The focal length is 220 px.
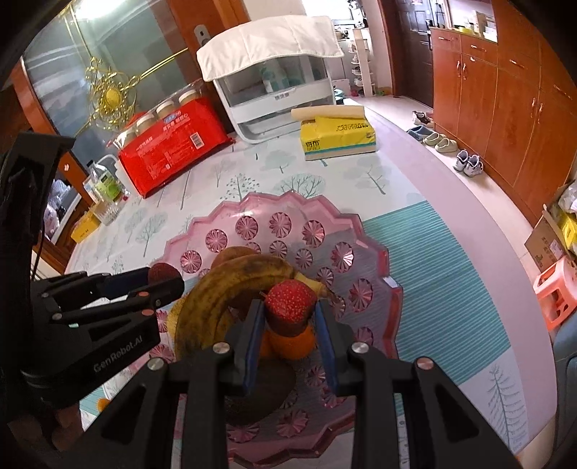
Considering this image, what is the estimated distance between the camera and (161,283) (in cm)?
14.1

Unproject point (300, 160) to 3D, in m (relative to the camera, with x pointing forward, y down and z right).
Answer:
(0.402, -0.170, 0.021)

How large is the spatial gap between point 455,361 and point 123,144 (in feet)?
2.540

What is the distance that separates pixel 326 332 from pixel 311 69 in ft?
1.697

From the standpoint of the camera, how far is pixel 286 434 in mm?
121

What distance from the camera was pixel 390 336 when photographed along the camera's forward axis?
13.3 centimetres

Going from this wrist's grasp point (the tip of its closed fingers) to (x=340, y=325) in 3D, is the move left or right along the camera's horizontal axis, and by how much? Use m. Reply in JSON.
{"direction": "right", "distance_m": 0.023}

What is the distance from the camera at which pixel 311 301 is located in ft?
0.395

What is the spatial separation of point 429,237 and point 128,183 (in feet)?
2.587

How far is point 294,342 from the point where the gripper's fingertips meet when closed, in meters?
0.058

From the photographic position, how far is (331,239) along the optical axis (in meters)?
0.218

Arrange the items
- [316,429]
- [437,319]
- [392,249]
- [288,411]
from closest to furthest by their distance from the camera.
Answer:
[316,429]
[288,411]
[437,319]
[392,249]

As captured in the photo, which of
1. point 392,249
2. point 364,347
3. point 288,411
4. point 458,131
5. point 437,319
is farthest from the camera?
point 458,131

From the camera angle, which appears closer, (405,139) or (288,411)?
(288,411)

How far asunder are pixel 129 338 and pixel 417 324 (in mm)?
235

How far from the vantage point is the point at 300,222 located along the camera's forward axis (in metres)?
0.243

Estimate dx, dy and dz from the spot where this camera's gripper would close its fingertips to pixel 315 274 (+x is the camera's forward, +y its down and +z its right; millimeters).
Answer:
(102, -9, 26)

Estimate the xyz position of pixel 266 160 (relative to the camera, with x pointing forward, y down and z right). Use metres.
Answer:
(0.435, -0.184, -0.047)

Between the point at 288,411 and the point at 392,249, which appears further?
the point at 392,249

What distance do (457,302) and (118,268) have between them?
0.598 m

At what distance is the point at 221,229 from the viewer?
10.59 inches

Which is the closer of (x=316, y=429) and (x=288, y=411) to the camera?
(x=316, y=429)

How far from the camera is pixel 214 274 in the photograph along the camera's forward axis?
170 millimetres

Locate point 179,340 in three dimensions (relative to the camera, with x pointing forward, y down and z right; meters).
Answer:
(0.136, 0.067, -0.080)

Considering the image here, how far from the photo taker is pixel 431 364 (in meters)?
0.063

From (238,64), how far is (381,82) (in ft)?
10.244

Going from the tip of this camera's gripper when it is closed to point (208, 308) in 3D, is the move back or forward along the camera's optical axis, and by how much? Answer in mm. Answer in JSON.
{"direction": "forward", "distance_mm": 24}
